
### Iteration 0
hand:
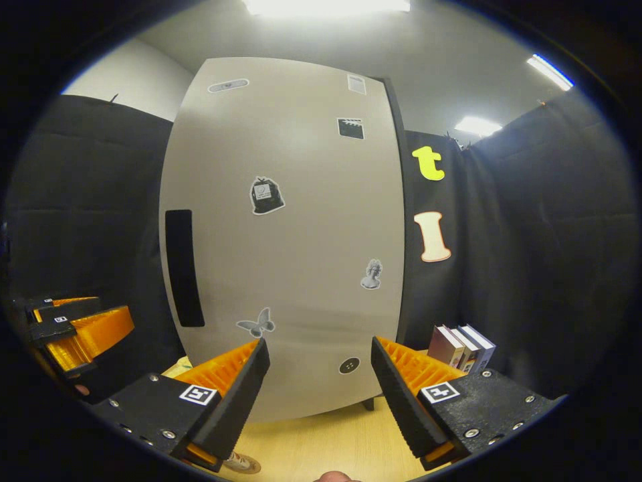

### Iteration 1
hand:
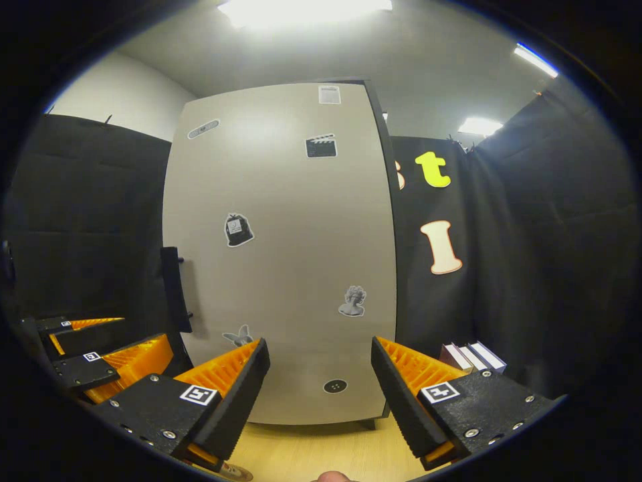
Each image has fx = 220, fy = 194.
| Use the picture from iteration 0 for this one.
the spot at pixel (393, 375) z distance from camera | 0.088m |
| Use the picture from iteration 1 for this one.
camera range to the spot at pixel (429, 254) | 1.063m |
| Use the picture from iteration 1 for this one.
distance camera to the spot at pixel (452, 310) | 0.927m |
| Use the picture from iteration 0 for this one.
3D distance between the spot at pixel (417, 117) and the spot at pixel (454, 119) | 0.433m |
